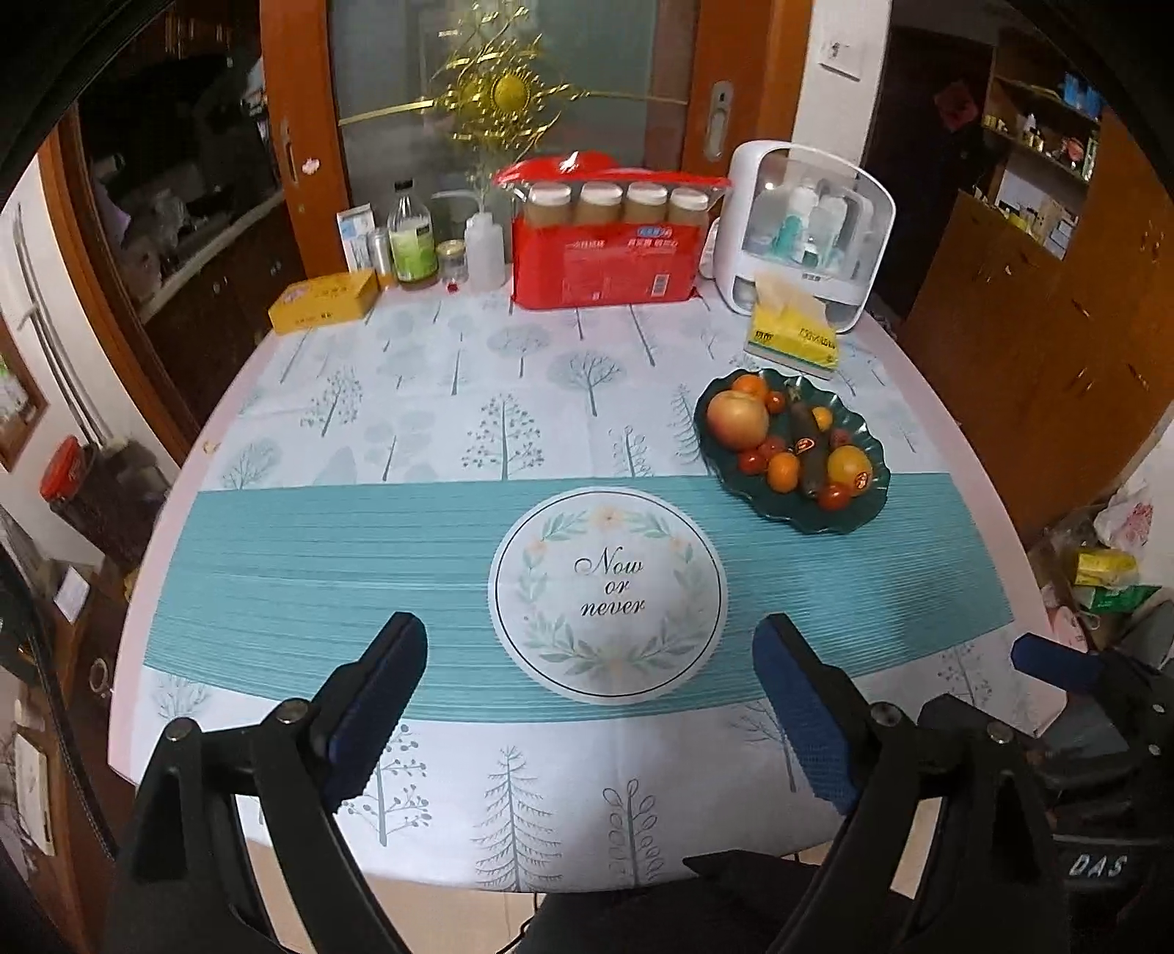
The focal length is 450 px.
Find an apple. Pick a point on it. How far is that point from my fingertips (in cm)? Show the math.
Where the fingertips would meet: at (583, 615), depth ≈ 13.1 cm
Apple: at (735, 415), depth ≈ 42.6 cm
Ahead = object depth - fingertip depth = 42.6 - 13.1 = 29.5 cm
Right of the fingertips ≈ 15.0 cm
Down from the fingertips ≈ -11.6 cm
Total distance = √(ahead² + right² + down²) = √(29.5² + 15.0² + (-11.6)²) = 35.1 cm
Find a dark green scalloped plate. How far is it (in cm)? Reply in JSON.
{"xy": [792, 508], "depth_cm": 42.0}
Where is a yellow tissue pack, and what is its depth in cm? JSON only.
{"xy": [792, 332], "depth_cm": 54.3}
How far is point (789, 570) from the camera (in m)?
0.388
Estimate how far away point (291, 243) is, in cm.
154.7
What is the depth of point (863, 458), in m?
0.412
